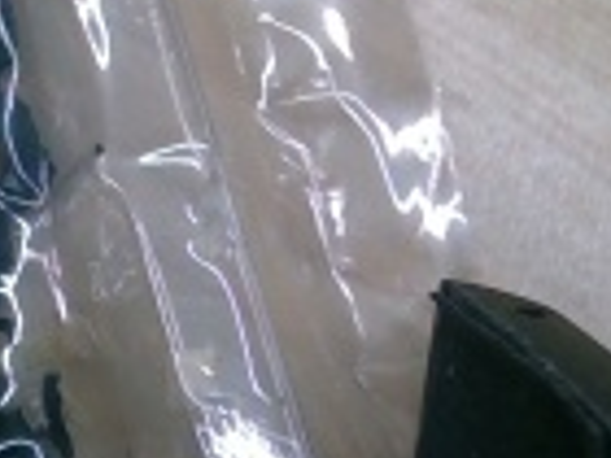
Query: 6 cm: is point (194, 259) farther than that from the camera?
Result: yes
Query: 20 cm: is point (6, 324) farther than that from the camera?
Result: no
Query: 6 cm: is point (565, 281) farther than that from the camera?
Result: yes
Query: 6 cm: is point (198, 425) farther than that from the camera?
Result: yes
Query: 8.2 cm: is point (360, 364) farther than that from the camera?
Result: yes
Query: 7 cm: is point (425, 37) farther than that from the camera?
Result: yes
